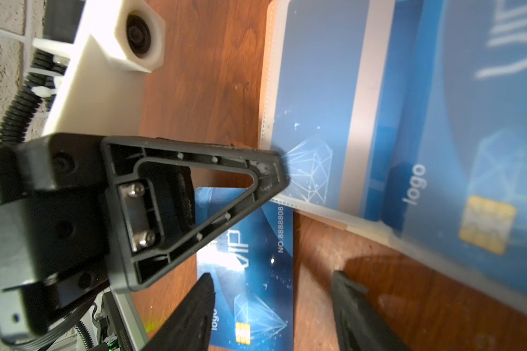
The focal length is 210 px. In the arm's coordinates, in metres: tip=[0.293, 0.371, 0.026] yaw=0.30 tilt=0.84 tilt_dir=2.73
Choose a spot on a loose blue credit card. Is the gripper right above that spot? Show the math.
Loose blue credit card: pixel (258, 272)
Spot straight below the gripper: (293, 274)
Error right in the image ≈ -0.020 m
Error up in the image ≈ -0.002 m
Image right, in the arm's axes = (cos(yaw), sin(yaw)) = (cos(0.30), sin(0.30)) = (0.955, 0.296)
Image up, in the arm's axes = (-sin(yaw), cos(yaw)) = (-0.296, 0.955)
Move = error right × image right + error up × image up = -0.020 × (0.955, 0.296) + (-0.002) × (-0.296, 0.955) = (-0.019, -0.008) m
New position = tip + move = (0.293, 0.371) + (-0.019, -0.008) = (0.274, 0.363) m
Distance to move = √((-0.019)² + (-0.008)²) = 0.021 m
Lined up (within 0.02 m)? 0.021 ≥ 0.02, so no
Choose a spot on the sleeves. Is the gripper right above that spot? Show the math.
Sleeves: pixel (322, 88)
Spot straight below the gripper: (293, 274)
Error right in the image ≈ 0.021 m
Error up in the image ≈ 0.081 m
Image right, in the arm's axes = (cos(yaw), sin(yaw)) = (cos(0.30), sin(0.30)) = (0.955, 0.296)
Image up, in the arm's axes = (-sin(yaw), cos(yaw)) = (-0.296, 0.955)
Move = error right × image right + error up × image up = 0.021 × (0.955, 0.296) + 0.081 × (-0.296, 0.955) = (-0.004, 0.084) m
New position = tip + move = (0.293, 0.371) + (-0.004, 0.084) = (0.289, 0.455) m
Distance to move = √((-0.004)² + 0.084²) = 0.084 m
Lined up (within 0.02 m)? 0.084 ≥ 0.02, so no
